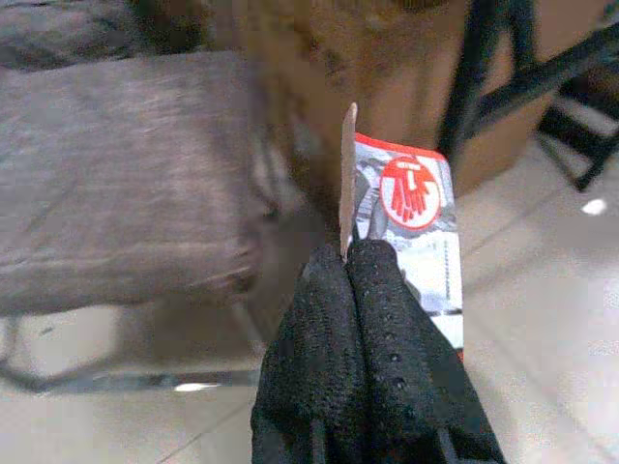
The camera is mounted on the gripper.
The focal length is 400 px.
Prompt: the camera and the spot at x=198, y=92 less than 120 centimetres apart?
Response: yes

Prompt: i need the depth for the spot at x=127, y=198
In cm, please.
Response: about 42.2 centimetres

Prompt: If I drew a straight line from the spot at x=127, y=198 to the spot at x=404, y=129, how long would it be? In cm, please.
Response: about 39.4 centimetres

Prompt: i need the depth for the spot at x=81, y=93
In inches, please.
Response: about 21.2 inches

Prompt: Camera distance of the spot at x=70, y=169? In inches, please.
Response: about 17.9 inches

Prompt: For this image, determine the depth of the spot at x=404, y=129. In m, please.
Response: about 0.588 metres

